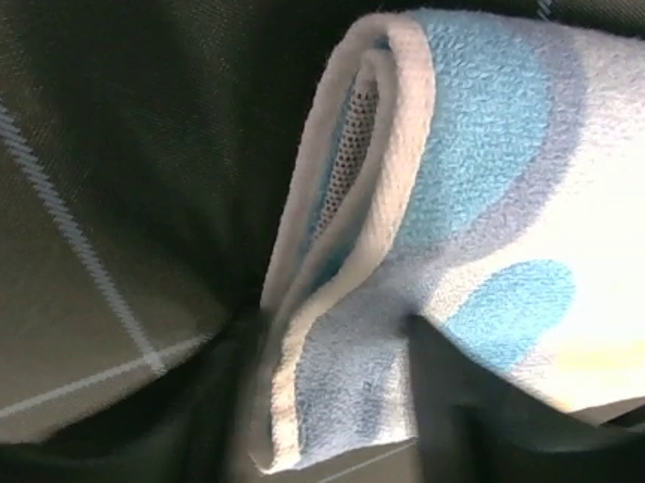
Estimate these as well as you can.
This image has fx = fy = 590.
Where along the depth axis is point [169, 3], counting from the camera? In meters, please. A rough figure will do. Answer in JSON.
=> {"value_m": 0.09}
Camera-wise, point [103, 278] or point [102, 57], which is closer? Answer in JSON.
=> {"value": "point [102, 57]"}
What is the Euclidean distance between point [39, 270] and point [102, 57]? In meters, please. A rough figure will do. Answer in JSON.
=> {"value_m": 0.05}
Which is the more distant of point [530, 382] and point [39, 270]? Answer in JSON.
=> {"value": "point [530, 382]"}
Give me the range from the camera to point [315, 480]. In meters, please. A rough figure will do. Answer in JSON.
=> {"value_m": 0.23}
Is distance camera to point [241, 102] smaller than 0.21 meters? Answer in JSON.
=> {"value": true}
